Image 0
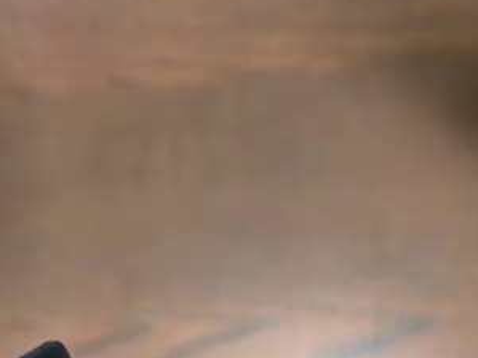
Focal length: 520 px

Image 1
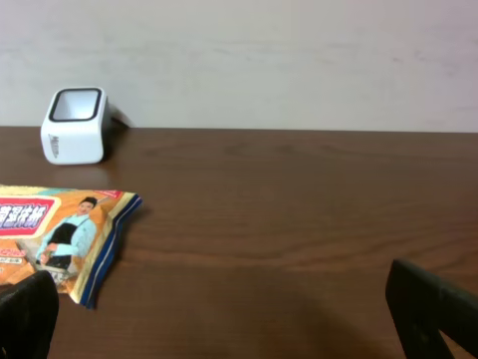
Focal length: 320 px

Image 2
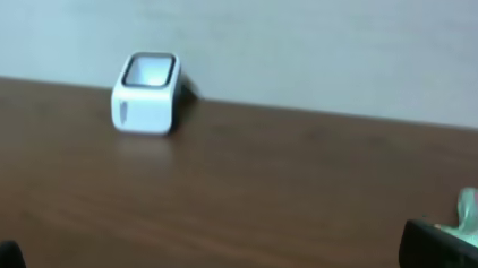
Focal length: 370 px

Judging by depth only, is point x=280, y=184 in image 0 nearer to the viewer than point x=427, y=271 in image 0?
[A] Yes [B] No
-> [B] No
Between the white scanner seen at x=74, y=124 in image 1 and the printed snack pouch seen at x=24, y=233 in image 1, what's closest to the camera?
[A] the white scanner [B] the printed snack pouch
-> [B] the printed snack pouch
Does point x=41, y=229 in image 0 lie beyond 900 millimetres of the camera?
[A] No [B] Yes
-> [A] No
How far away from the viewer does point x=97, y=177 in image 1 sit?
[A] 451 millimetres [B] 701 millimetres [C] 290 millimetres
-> [A] 451 millimetres
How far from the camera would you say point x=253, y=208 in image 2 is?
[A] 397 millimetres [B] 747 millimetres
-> [A] 397 millimetres
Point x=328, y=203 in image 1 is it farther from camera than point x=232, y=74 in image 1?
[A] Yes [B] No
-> [B] No
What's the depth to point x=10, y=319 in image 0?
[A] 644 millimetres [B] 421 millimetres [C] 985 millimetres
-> [B] 421 millimetres
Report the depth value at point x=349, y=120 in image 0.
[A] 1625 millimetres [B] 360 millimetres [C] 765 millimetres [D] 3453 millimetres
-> [B] 360 millimetres
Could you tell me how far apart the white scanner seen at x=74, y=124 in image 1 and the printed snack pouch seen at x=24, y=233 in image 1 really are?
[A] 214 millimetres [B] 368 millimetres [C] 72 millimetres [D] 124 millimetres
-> [A] 214 millimetres
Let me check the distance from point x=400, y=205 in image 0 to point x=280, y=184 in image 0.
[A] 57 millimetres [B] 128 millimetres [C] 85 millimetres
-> [C] 85 millimetres
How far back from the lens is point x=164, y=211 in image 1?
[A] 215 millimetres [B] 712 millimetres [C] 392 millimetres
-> [C] 392 millimetres
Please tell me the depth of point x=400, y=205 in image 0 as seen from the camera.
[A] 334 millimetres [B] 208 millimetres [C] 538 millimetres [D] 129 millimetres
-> [A] 334 millimetres
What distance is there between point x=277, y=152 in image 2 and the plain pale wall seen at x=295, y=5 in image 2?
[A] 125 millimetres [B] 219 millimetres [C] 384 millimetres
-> [B] 219 millimetres
